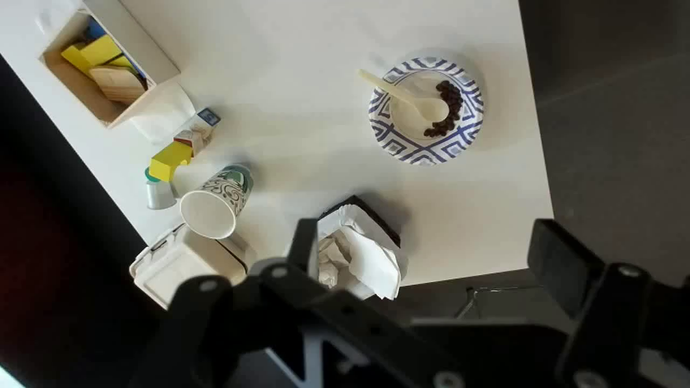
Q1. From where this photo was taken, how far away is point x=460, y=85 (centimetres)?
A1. 52.0 cm

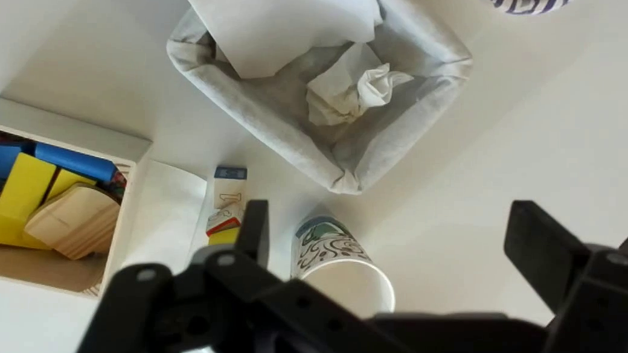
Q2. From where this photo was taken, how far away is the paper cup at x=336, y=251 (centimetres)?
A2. 35.0 cm

